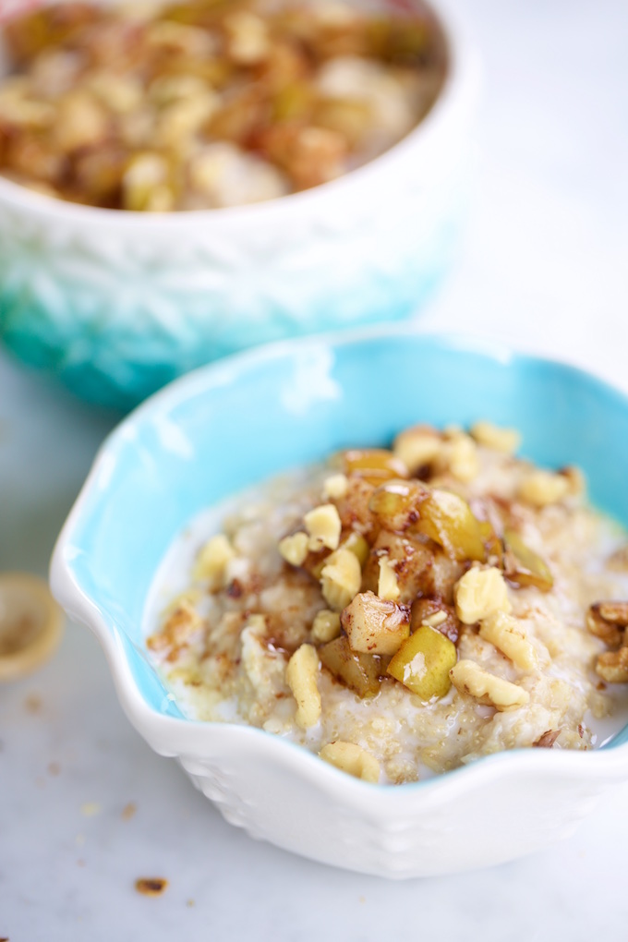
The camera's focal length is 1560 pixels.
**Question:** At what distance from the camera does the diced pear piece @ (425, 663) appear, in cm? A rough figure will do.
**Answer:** About 33 cm

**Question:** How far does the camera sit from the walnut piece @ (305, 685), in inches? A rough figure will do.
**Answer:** About 13 in

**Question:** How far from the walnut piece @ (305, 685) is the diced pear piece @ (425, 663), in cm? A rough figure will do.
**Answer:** About 3 cm

